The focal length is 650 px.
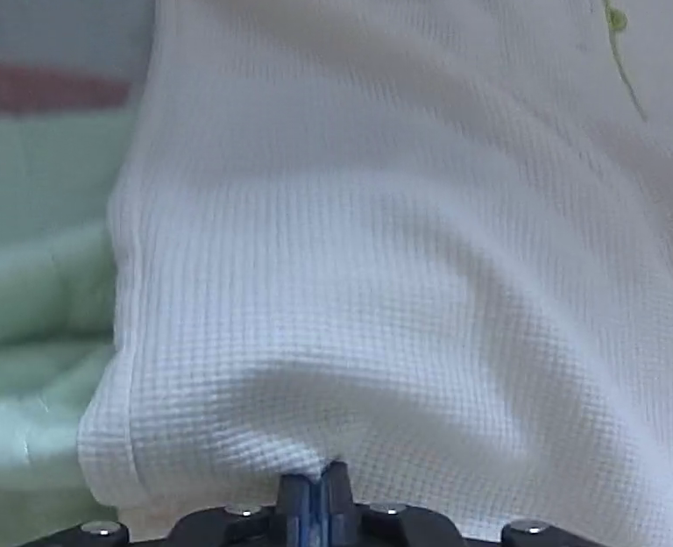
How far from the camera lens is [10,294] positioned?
0.207 meters

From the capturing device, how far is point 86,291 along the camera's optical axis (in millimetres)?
215

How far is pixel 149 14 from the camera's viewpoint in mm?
294

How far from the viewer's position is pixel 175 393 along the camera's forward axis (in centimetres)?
14.4

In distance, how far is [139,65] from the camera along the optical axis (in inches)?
11.03

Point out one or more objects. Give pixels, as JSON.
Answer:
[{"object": "white garment", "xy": [388, 274]}]

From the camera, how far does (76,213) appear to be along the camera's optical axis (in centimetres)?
23.7

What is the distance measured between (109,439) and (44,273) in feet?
0.308

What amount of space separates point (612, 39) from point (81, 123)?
0.998 feet

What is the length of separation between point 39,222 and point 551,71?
263 millimetres

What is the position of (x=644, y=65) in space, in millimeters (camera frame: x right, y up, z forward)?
(189, 132, 360)

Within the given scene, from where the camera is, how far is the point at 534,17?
13.74 inches

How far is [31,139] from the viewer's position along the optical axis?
0.248 m

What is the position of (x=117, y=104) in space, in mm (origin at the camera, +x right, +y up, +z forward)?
(-94, 75, 269)
